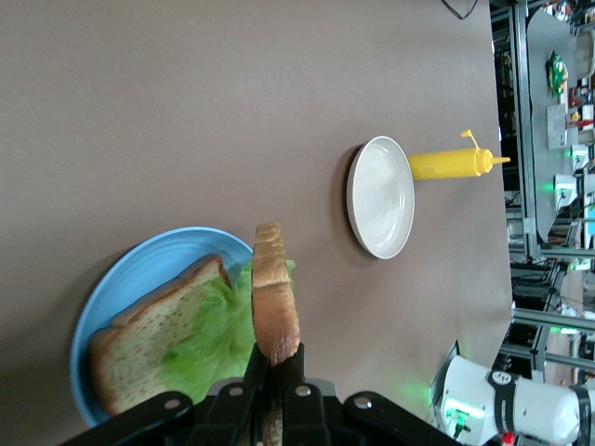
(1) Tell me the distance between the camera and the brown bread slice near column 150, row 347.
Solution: Around 309 mm.
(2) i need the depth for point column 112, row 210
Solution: Around 304 mm.
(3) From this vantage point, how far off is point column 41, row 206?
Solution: Around 266 mm.
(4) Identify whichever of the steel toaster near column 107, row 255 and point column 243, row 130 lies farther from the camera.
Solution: Not in view.
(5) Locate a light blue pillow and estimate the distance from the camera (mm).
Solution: Light blue pillow not visible.
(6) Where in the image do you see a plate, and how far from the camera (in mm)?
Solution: column 140, row 273, 317 mm
